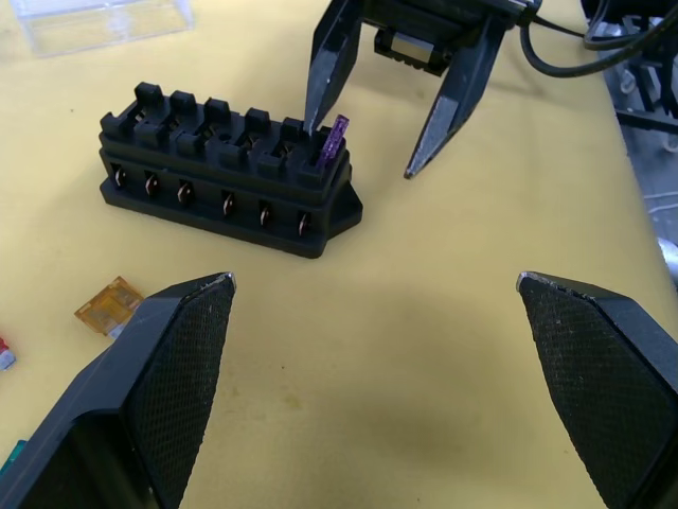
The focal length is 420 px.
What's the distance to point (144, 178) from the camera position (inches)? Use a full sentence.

In camera coordinates, point (144, 178) has a depth of 6.8 in.

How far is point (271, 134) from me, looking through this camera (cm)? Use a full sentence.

In camera coordinates, point (271, 134) has a depth of 17.0 cm.

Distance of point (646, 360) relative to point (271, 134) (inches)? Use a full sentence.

The distance separating point (271, 134) and point (646, 360) is roughly 5.8 in.

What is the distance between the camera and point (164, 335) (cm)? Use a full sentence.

The distance between the lens and point (164, 335) is 6.7 cm.

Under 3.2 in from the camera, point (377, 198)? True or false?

False.

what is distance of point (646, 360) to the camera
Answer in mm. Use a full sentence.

The z-distance from the camera to point (646, 360) is 62 mm.

